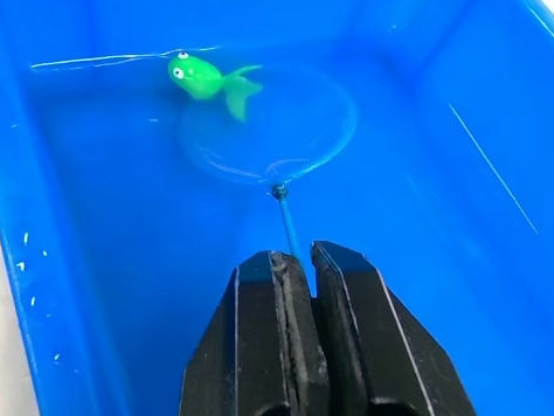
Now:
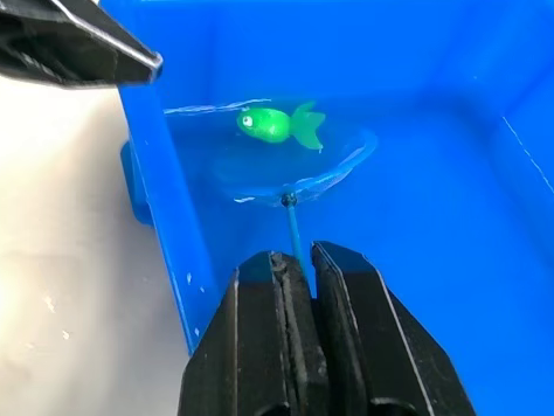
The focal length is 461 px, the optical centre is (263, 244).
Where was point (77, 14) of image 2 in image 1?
out of view
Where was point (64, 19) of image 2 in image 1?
out of view
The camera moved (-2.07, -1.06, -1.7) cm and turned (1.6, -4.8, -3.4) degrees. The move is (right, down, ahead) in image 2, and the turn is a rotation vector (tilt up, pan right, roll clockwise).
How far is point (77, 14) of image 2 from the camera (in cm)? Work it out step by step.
In image 1: out of view, so can't triangulate
Depth by eye ≈ 9.2 cm
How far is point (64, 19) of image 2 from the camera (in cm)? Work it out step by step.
In image 1: out of view, so can't triangulate
Depth by eye ≈ 9.1 cm
